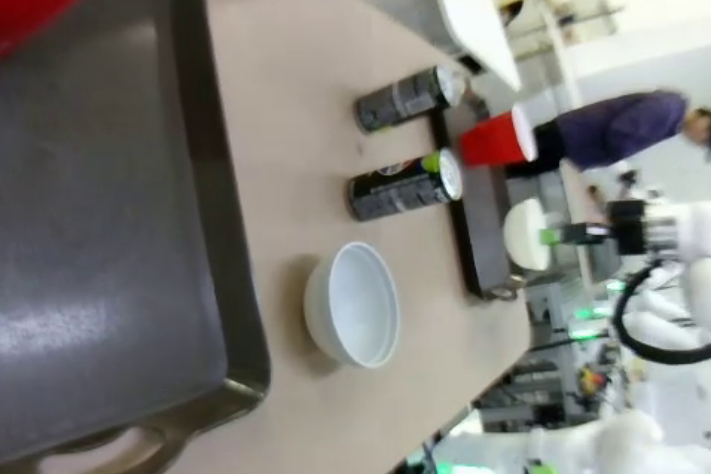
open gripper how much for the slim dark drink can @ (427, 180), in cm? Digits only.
5
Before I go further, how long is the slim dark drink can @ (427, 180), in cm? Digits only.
12
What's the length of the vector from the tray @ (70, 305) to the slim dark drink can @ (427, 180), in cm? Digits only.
35
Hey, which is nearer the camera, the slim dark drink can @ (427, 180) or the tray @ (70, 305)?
tray
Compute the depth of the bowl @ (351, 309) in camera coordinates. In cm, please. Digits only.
52
